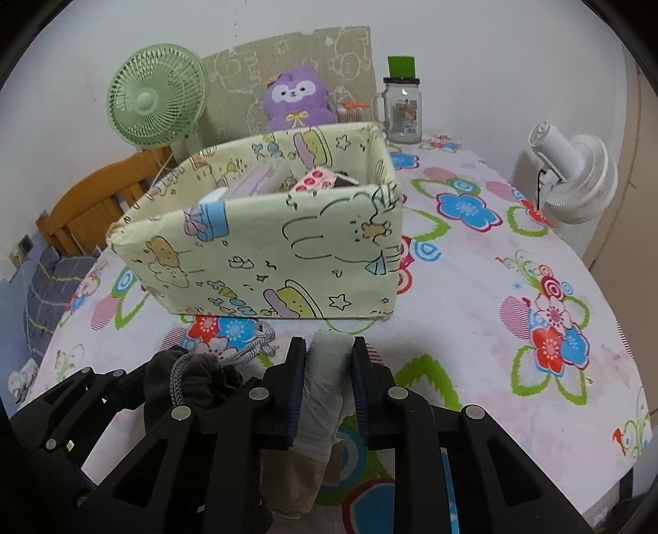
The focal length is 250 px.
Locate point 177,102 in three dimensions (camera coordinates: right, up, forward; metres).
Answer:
(-0.254, 0.303, 0.292)

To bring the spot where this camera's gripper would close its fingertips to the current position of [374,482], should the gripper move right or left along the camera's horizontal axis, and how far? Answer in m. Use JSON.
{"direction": "right", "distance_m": 0.023}

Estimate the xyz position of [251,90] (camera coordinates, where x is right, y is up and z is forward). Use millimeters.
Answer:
(-179, 450, 451)

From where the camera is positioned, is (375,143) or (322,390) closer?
(322,390)

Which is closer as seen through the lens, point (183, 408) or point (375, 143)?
point (183, 408)

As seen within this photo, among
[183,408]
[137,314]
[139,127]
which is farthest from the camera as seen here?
[139,127]

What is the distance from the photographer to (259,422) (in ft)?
0.220

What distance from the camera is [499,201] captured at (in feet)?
0.850

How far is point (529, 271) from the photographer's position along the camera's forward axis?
176 mm

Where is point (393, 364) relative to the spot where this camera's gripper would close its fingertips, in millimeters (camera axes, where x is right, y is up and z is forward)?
(40, -14, 17)

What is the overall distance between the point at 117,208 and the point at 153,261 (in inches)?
31.91

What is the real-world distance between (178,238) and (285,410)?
10.6 centimetres

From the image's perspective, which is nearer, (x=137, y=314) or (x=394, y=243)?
(x=394, y=243)

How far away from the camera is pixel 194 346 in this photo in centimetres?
17.1

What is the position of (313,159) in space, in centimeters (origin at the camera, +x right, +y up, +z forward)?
(-1.3, 11.7, 22.5)

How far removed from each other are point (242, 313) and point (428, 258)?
0.509 feet

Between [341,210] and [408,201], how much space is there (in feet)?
0.643

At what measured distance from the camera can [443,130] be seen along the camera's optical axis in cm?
51.2

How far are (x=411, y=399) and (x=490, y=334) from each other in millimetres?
112

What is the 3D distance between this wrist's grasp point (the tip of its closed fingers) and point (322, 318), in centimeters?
4.7

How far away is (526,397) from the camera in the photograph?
11.0cm

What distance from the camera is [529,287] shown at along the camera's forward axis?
165 mm

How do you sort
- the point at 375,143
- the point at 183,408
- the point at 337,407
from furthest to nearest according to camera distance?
1. the point at 375,143
2. the point at 337,407
3. the point at 183,408

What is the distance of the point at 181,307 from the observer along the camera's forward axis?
0.176 m

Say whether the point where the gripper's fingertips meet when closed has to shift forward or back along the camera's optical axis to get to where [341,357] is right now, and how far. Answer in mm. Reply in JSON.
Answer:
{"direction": "back", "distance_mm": 20}

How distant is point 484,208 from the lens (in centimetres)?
25.0

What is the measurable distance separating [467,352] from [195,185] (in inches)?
11.04
